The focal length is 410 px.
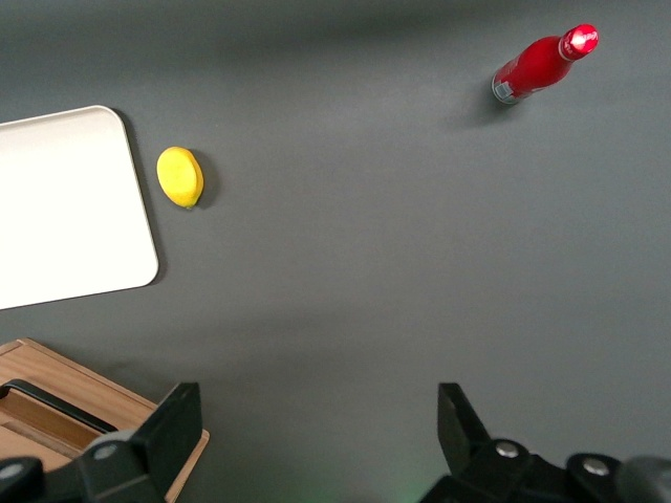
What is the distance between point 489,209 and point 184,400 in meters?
0.552

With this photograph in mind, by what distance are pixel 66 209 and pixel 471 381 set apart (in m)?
0.683

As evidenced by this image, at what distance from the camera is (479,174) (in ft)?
1.928

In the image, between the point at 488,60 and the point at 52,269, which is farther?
the point at 52,269

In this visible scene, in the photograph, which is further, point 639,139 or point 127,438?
point 639,139

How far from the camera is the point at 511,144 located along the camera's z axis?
22.80 inches

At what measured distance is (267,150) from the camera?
1.928ft

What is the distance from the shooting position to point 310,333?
25.05 inches

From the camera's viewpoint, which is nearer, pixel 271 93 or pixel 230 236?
pixel 271 93

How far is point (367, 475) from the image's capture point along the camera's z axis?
26.76 inches

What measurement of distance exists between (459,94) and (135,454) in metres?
0.584

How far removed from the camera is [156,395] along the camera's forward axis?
66.1cm

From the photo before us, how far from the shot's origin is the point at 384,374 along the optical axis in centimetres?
64.6

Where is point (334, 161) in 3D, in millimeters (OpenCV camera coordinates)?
(-8, -131, 589)

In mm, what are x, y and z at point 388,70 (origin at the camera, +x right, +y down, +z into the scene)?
(67, -255, 565)

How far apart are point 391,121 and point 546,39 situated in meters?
0.210

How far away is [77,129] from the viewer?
1.920 ft
